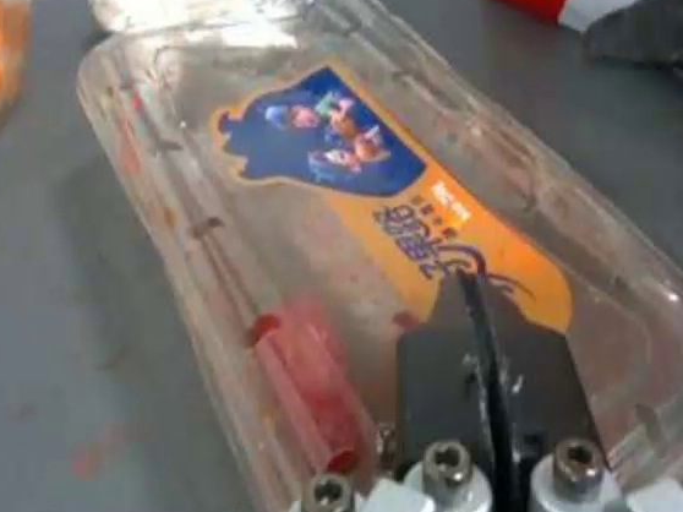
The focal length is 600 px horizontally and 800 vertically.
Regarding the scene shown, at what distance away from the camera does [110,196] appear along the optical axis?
0.231 m

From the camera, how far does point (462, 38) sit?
0.328m

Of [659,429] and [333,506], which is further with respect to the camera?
[659,429]

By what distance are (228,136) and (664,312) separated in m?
0.172

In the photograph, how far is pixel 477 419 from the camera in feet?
0.337

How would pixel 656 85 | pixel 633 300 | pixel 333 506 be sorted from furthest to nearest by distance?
pixel 656 85
pixel 633 300
pixel 333 506

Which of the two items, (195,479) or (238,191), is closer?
(195,479)

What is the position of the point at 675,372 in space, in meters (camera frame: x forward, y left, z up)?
(0.171, -0.103, -0.027)

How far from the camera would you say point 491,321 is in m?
0.126

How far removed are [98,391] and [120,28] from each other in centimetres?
16.9

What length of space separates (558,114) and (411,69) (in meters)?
0.075

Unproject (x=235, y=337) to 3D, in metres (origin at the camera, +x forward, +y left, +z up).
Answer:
(0.174, 0.029, -0.018)

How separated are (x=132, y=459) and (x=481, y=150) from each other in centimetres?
17.0

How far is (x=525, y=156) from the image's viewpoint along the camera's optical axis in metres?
0.254

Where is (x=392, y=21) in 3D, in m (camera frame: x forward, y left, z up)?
(0.338, -0.030, 0.098)

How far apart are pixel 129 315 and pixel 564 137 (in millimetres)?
185

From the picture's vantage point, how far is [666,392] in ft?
0.547

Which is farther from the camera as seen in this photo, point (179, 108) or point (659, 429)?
point (179, 108)

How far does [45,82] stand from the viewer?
28.7cm

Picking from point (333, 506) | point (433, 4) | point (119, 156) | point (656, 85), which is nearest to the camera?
point (333, 506)

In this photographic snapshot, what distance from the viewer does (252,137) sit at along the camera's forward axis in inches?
9.76

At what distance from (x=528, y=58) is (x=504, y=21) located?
0.042 m

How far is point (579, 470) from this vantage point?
88 mm
